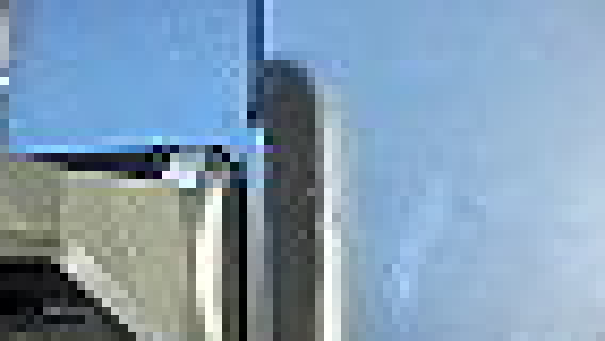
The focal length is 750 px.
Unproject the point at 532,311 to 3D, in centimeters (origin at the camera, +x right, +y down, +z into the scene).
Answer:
(11.1, 7.0, 38.7)

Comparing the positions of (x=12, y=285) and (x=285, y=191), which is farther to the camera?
(x=285, y=191)

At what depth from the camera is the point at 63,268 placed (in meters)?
0.25

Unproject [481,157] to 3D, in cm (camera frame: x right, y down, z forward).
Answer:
(8.9, -0.5, 40.8)

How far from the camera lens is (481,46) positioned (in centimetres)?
42.1

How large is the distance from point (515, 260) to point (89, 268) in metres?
0.23

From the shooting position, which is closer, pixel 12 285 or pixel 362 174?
pixel 12 285

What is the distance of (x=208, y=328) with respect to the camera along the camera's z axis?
0.34 metres

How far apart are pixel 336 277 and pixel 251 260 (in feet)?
0.16

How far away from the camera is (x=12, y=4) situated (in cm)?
50.0

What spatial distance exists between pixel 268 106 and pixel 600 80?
6.49 inches

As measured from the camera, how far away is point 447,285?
15.55 inches

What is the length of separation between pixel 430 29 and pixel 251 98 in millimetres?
100

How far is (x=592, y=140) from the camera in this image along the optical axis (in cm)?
40.3

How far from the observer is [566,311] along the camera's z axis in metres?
0.39

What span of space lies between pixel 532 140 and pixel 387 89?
0.251ft

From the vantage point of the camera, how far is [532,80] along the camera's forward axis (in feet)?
1.36

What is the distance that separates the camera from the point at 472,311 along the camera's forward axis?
1.280ft

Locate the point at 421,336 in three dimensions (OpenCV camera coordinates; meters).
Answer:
(0.060, 0.085, 0.390)

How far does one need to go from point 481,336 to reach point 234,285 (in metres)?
0.13
